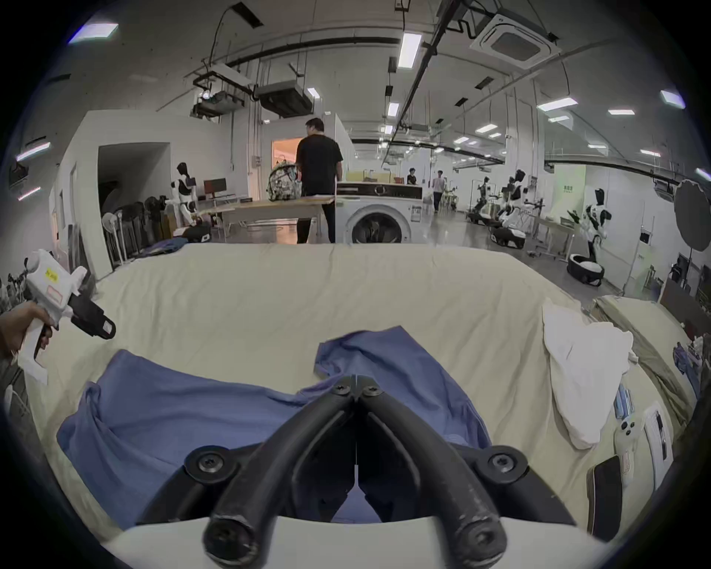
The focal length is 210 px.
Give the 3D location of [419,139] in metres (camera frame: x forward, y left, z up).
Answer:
(6.504, -2.432, 5.498)

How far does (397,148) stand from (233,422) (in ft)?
27.180

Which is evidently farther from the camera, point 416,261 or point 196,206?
point 196,206

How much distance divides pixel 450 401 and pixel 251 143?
6.961 meters

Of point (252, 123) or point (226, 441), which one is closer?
point (226, 441)

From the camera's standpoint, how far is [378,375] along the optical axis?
28.0 cm

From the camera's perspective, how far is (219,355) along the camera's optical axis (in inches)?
11.95

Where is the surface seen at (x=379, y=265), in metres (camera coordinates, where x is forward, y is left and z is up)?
(0.664, -0.076, 0.060)

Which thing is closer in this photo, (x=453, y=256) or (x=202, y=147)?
(x=453, y=256)

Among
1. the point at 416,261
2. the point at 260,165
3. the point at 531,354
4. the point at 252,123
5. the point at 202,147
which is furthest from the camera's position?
the point at 260,165

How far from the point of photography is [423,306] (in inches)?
17.79

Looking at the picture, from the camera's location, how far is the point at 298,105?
13.520 ft

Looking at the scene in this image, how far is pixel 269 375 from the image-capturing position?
0.932ft

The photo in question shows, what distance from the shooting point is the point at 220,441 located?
17.8 centimetres

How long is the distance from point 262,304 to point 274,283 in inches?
4.22

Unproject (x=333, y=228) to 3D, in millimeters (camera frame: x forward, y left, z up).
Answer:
(1479, 158, 408)

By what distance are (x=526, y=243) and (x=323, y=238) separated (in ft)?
15.675

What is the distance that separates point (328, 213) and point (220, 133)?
6.008 m

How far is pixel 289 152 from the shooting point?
569.6 cm

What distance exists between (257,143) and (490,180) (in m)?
7.130

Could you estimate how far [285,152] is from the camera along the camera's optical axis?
18.699 ft

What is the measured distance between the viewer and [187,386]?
0.235m

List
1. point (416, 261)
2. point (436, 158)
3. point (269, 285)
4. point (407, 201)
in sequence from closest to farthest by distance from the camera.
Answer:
point (269, 285) < point (416, 261) < point (407, 201) < point (436, 158)
